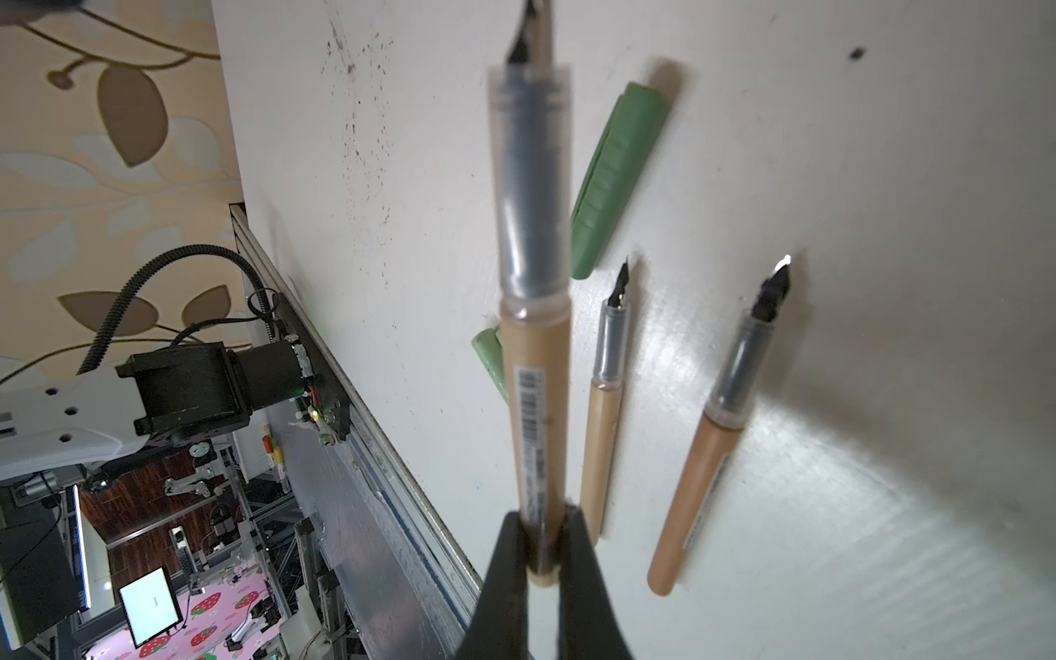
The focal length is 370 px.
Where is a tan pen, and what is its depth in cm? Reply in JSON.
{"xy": [727, 406], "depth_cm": 10.6}
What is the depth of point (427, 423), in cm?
27.0
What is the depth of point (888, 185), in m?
0.080
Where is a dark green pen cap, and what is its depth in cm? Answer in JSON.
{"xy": [639, 113], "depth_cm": 10.1}
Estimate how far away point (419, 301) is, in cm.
23.4
